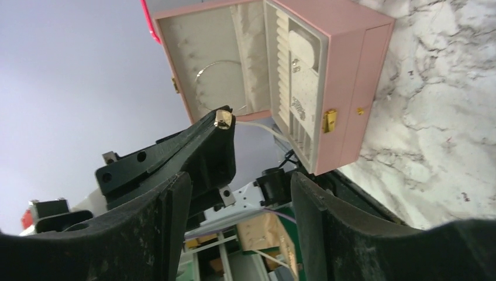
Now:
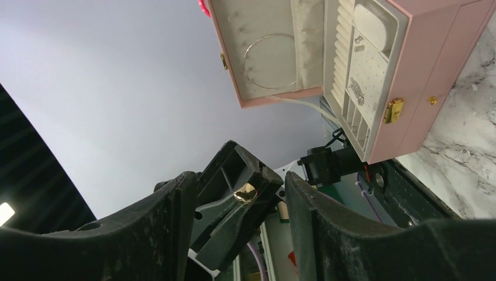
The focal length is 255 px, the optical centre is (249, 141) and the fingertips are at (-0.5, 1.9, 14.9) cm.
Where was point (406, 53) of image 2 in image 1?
[331, 68]
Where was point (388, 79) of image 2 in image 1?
[320, 91]
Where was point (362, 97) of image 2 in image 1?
[303, 112]
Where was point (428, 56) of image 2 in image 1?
[349, 71]
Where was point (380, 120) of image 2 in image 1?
[319, 130]
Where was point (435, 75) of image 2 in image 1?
[358, 88]
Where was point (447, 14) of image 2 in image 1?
[357, 35]
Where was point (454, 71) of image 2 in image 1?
[372, 85]
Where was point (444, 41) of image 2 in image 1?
[359, 58]
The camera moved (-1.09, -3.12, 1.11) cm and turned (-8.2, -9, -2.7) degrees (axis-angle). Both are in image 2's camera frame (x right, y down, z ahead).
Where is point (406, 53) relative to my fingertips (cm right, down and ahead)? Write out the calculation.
Same point in image 1: (331, 68)
Lens distortion: small
Corrected for the turn = (331, 68) rotated by (8.2, 9, 2.7) degrees = (389, 25)
Disparity in y = 25 − 53 = -28 px
Pixels from centre = 25 − 141 = -116 px
Depth = (focal length × move down − pixels from centre × move ahead) ÷ disparity = (255 × (-3.12) − (-116) × 1.11) ÷ (-28) = (-795.6 − (-128.76)) ÷ (-28) = -666.84 ÷ (-28) = 23.8 cm
Right of the camera ≈ 14.9 cm
Down from the camera ≈ -8.4 cm
From the fingertips = (right, down, depth) − fingertips = (14.9, -8.4, 23.8) − (-0.5, 1.9, 14.9) = (15.4, -10.3, 8.9) cm
Between the fingers? no
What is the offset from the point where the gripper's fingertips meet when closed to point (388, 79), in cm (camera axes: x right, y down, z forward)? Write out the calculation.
Same point in image 1: (320, 91)
Lens distortion: small
Corrected for the turn = (320, 91) rotated by (8.2, 9, 2.7) degrees = (373, 52)
Disparity in y = 52 − 79 = -27 px
Pixels from centre = 52 − 141 = -89 px
Depth = (focal length × move down − pixels from centre × move ahead) ÷ disparity = (255 × (-3.12) − (-89) × 1.11) ÷ (-27) = (-795.6 − (-98.79)) ÷ (-27) = -696.81 ÷ (-27) = 25.8 cm
Right of the camera ≈ 14.3 cm
Down from the camera ≈ -6.4 cm
From the fingertips = (right, down, depth) − fingertips = (14.3, -6.4, 25.8) − (-0.5, 1.9, 14.9) = (14.8, -8.3, 10.9) cm
Between the fingers? no
